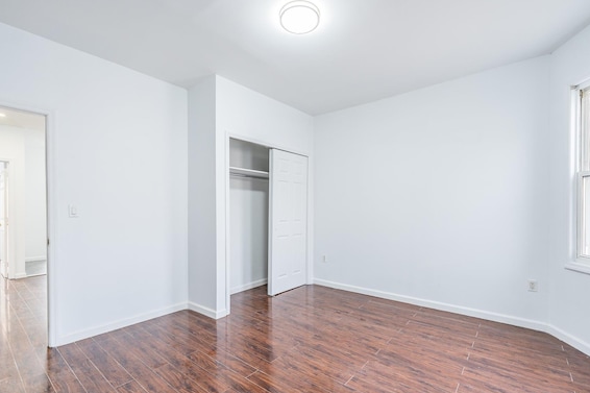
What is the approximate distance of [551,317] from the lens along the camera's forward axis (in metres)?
2.75

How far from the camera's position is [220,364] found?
227 cm

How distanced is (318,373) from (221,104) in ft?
9.82

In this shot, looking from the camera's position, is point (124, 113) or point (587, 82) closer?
point (587, 82)

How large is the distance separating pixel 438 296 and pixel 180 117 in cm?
402

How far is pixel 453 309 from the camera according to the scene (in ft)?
11.0

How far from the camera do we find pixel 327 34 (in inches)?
99.6

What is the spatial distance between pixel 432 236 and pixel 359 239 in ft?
3.47

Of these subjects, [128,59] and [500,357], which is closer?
[500,357]

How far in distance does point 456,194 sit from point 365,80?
1.80 metres

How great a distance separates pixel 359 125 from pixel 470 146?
1.58 meters

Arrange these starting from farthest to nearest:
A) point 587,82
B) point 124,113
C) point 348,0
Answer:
point 124,113 → point 587,82 → point 348,0

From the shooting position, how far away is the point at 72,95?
280cm

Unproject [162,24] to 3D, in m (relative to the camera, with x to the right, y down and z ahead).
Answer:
(-1.12, -1.45, 2.44)

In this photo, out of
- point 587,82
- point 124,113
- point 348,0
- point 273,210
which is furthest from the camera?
point 273,210

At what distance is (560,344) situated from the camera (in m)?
2.53

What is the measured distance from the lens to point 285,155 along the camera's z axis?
14.3 feet

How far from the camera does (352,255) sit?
432 cm

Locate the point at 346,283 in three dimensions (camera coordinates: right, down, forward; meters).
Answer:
(0.83, 1.38, 4.37)

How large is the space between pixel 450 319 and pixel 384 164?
85.0 inches

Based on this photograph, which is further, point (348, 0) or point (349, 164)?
point (349, 164)

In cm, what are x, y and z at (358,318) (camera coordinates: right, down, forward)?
(75, 145, 324)

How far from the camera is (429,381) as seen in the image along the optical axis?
2.03 m
